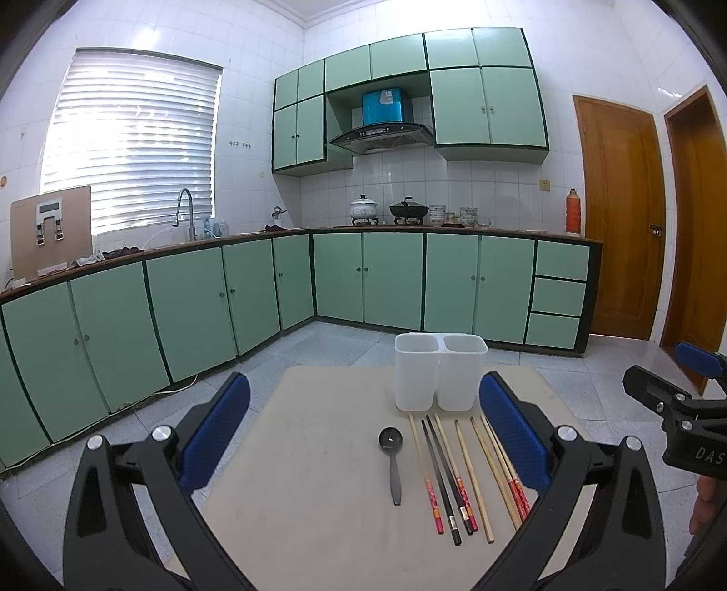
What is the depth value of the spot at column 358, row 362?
164 centimetres

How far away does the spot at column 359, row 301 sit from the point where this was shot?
211 centimetres

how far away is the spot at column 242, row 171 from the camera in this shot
203 centimetres

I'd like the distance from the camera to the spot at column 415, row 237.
178 centimetres

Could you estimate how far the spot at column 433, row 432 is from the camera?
39 centimetres

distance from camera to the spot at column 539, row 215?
180 centimetres

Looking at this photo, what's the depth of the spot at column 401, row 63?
153 centimetres

